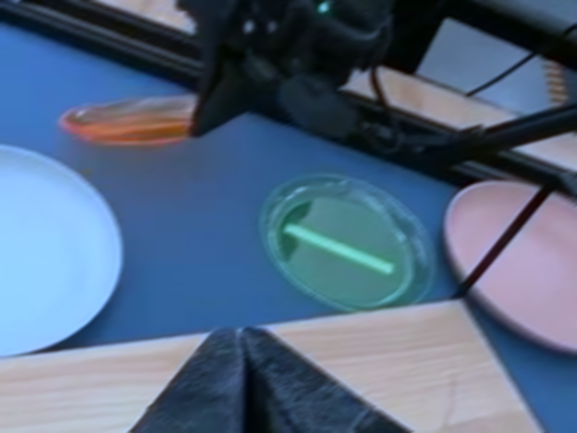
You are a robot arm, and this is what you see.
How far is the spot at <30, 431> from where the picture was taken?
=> about 33.3 cm
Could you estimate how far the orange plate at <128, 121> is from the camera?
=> about 59.0 cm
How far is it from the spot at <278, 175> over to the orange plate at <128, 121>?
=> about 15.0 cm
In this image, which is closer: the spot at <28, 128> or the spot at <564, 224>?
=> the spot at <28, 128>
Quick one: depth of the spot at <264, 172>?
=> about 60.9 cm
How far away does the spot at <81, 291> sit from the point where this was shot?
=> about 44.0 cm
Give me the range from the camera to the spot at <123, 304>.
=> about 45.9 cm
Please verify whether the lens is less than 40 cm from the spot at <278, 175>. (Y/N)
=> N
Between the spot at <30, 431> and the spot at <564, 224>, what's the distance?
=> about 54.4 cm
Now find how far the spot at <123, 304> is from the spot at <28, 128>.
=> about 20.3 cm
